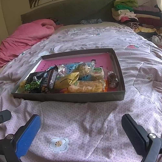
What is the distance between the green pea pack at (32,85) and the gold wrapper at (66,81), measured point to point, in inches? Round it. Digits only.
4
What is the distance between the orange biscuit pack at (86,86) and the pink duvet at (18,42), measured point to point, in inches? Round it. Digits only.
31
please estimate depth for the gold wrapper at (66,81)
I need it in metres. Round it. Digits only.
0.19
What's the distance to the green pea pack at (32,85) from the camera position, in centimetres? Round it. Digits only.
23
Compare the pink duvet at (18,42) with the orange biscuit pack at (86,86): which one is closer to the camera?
orange biscuit pack
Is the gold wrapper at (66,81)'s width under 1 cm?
no
